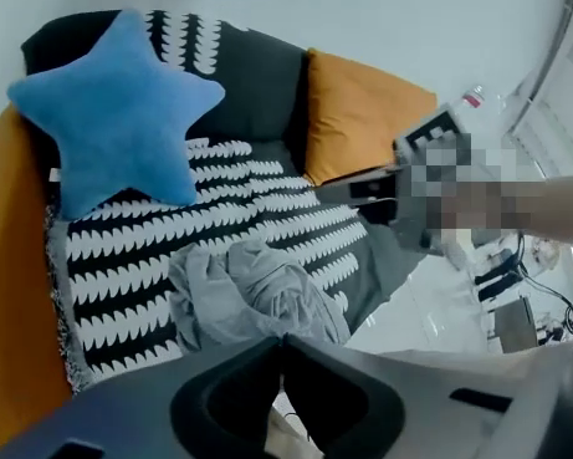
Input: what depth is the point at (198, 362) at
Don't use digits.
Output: Six centimetres
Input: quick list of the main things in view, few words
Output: star pillow, square cushion, crumpled cloth, couch, patterned throw, gripper, someone's arm
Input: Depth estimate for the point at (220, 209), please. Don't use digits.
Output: Thirty-seven centimetres
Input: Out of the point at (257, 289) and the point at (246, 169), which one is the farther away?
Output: The point at (246, 169)
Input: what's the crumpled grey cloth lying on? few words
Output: a couch with a black-and-white patterned cover
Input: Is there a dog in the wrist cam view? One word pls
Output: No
